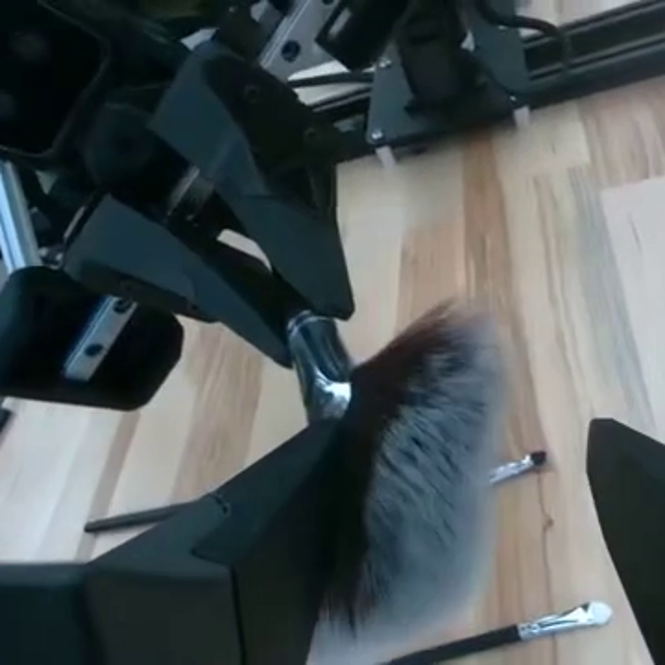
From the jaws, the thin brush handle located at <499, 638> is off to the right as seen in the photo.
The move from the makeup brush located at <425, 518> to the thin brush handle located at <499, 638> in camera left/right, up/down and forward/back is 3.3 cm to the right, 8.9 cm down and 13.6 cm forward.
